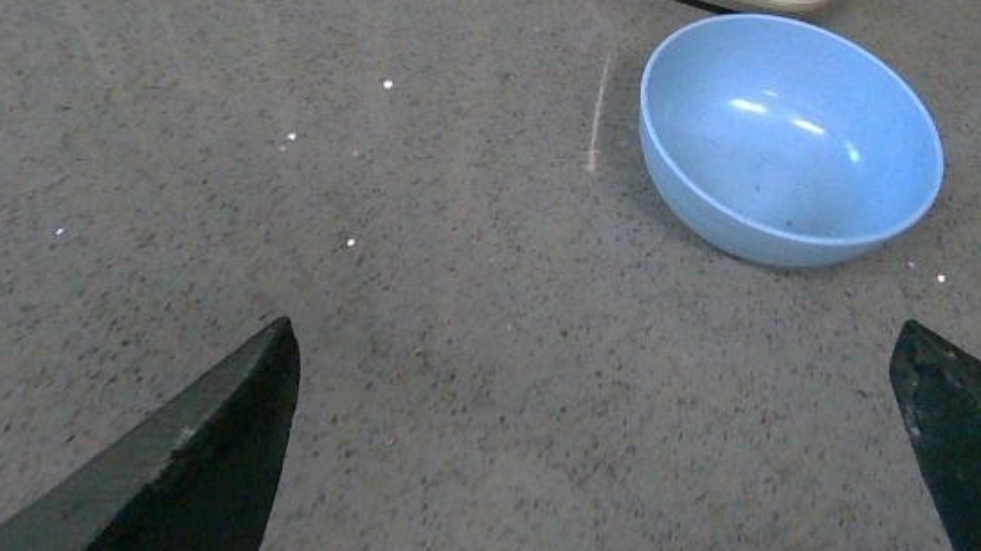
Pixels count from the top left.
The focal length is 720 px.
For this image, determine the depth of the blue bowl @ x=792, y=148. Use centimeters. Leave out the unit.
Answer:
36
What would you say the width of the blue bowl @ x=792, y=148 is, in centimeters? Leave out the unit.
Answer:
13
